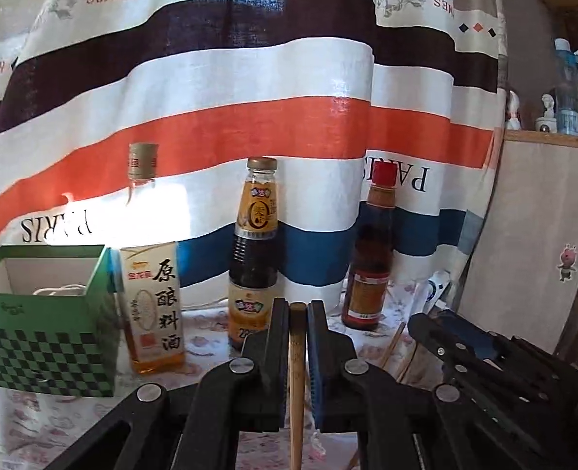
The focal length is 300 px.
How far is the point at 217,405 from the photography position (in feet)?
0.20

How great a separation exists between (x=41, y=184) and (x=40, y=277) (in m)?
0.13

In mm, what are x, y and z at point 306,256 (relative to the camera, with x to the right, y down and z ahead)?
(20, 24, 332)

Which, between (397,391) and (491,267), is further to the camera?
(491,267)

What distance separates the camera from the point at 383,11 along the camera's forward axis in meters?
0.34

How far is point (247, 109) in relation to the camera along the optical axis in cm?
31.4

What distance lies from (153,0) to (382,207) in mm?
401

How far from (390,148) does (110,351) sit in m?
0.46

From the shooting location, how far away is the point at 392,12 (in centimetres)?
33.2

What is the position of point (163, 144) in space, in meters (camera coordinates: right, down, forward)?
(-0.133, -0.095, 0.285)

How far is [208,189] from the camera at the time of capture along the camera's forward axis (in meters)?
0.33

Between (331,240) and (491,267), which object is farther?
(491,267)

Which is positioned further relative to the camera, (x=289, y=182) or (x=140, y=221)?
(x=289, y=182)

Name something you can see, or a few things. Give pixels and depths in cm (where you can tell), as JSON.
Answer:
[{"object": "desk", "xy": [27, 431]}, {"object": "wooden chopstick", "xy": [297, 391], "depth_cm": 11.7}, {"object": "striped curtain", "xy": [218, 101], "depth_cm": 29.2}, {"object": "green box", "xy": [42, 319]}]

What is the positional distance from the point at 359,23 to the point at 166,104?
0.22 m

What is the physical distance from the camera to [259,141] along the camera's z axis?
33.2cm

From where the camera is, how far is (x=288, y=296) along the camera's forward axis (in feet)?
1.18

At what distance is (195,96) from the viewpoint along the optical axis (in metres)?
0.28
